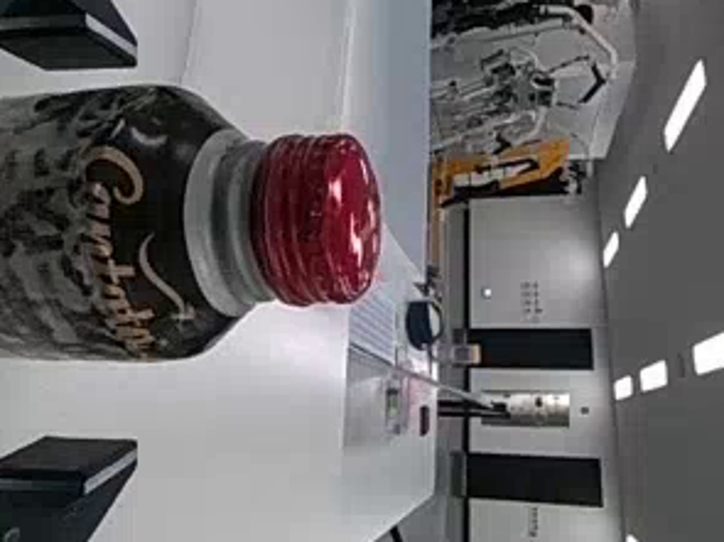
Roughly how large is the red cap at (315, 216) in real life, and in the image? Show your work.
Real span ≈ 3.4 cm
Opposite edges: (315, 138), (315, 300)
Span in pixels = 300 - 138 = 162 px
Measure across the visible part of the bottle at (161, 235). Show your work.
Real span ≈ 5.9 cm
Opposite edges: (161, 87), (161, 359)
Span in pixels = 359 - 87 = 272 px
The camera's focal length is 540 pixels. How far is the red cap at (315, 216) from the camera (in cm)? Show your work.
Depth = focal length × real span / span in pixels = 540 × 3.4 / 162 = 11.3 cm
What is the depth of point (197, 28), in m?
0.29
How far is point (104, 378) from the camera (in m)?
0.22
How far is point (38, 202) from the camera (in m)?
0.10
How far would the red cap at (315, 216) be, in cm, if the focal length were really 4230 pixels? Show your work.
Depth = focal length × real span / span in pixels = 4230 × 3.4 / 162 = 88.8 cm
